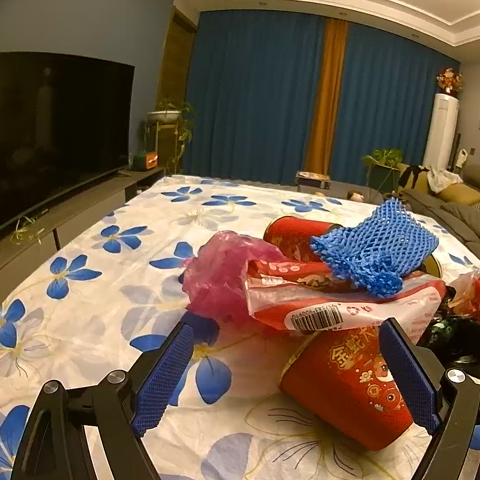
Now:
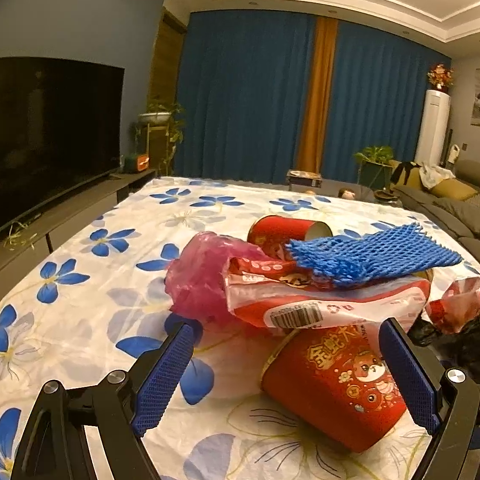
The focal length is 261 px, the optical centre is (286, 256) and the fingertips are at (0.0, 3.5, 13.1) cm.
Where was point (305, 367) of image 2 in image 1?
[327, 367]
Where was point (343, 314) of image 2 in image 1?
[363, 315]
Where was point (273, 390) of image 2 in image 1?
[292, 391]
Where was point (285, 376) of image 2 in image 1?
[305, 376]
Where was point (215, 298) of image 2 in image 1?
[234, 297]
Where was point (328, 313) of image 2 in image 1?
[348, 315]
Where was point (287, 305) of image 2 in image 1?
[308, 308]
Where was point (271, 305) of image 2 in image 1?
[292, 307]
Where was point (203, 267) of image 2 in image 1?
[223, 266]
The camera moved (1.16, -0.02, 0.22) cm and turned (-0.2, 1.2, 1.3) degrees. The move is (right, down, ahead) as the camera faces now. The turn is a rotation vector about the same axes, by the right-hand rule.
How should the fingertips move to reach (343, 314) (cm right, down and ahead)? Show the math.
In image 1: (363, 315)
Lens distortion: too large to triangulate
Depth by eye ≈ 14.5 cm
Right of the camera ≈ 3.3 cm
Down from the camera ≈ 3.3 cm
Offset = (right, down, depth) − fingertips = (3.3, 3.3, 14.5) − (0.0, 3.5, 13.1) = (3.3, -0.2, 1.4) cm
Is that point where the fingertips would close? maybe
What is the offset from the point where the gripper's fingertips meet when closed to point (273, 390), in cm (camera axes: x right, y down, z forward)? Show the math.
In image 1: (292, 391)
Lens distortion: too large to triangulate
Depth by eye ≈ 15.3 cm
Right of the camera ≈ -0.8 cm
Down from the camera ≈ 8.7 cm
Offset = (right, down, depth) − fingertips = (-0.8, 8.7, 15.3) − (0.0, 3.5, 13.1) = (-0.8, 5.2, 2.2) cm
Is that point where the fingertips would close? no
